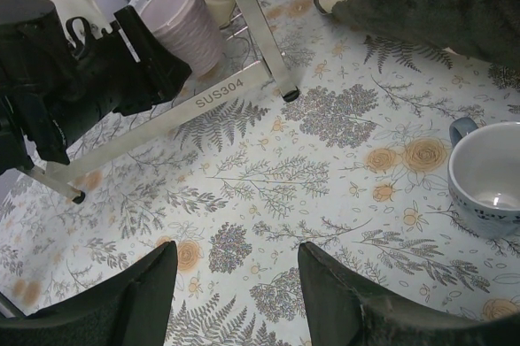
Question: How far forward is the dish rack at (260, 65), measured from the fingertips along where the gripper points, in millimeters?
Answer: Close to 313 mm.

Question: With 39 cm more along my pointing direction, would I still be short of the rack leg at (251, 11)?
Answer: nope

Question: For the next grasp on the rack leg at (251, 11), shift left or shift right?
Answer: Right, no doubt.

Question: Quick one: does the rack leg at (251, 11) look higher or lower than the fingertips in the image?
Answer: The rack leg at (251, 11) is higher in the image.

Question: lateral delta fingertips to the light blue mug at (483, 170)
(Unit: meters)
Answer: It's 0.200 m to the right.

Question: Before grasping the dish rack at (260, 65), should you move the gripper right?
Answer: yep

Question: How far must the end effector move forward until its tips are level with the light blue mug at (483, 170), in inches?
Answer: 4.8 in along the approach axis.

